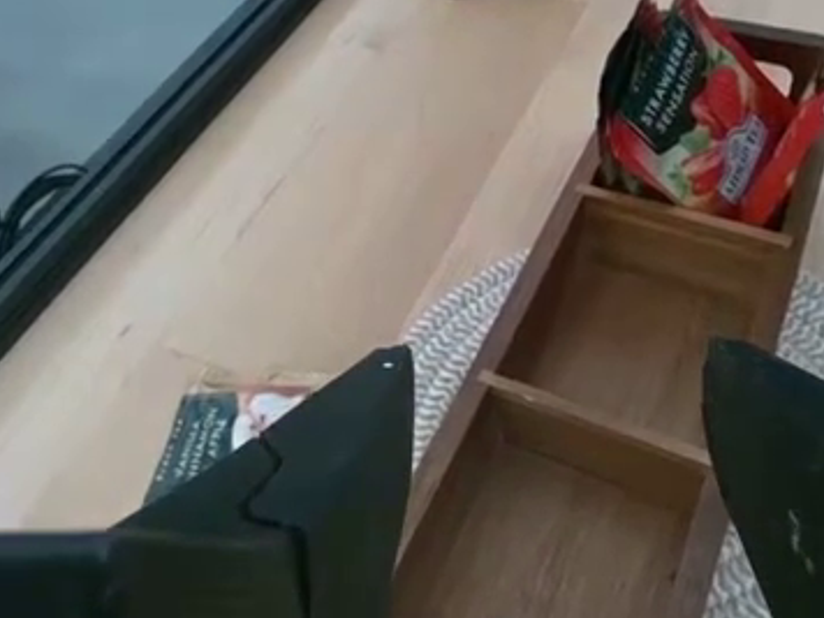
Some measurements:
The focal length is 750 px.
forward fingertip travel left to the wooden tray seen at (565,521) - 9.3 cm
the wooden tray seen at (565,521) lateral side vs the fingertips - right
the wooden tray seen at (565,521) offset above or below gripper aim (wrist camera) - down by 11.1 cm
